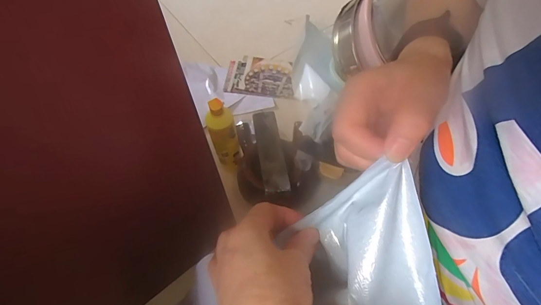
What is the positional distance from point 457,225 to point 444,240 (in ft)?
0.059

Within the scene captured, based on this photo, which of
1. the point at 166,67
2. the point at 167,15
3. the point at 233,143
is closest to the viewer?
the point at 166,67

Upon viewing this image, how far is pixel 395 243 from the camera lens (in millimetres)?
205

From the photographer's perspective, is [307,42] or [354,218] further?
[307,42]

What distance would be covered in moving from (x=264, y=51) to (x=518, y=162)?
920 millimetres

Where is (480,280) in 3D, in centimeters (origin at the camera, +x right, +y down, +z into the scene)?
(14.3, 8.7, 21.3)

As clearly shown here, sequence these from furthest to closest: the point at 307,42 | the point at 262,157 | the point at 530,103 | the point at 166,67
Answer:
1. the point at 307,42
2. the point at 262,157
3. the point at 166,67
4. the point at 530,103

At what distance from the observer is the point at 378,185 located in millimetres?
211

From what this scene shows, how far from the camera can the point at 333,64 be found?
834 mm

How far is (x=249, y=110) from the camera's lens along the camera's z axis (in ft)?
2.922

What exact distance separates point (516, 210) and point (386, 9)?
2.038 ft

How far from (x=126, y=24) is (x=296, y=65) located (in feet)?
1.894

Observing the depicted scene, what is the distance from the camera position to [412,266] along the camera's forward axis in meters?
0.205

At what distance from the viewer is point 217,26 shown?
111.3 centimetres

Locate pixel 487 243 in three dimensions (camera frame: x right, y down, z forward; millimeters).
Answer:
(142, 59, 204)

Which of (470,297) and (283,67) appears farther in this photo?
(283,67)

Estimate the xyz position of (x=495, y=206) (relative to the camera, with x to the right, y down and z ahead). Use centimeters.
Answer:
(14.2, 3.4, 19.8)

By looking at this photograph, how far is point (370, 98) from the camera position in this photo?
203 millimetres

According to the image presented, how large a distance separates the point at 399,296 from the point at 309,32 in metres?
0.831

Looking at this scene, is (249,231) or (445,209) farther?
(445,209)

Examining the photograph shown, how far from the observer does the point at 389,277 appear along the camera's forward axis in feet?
0.675

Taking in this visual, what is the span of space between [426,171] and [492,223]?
0.056 m

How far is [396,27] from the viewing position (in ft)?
2.350
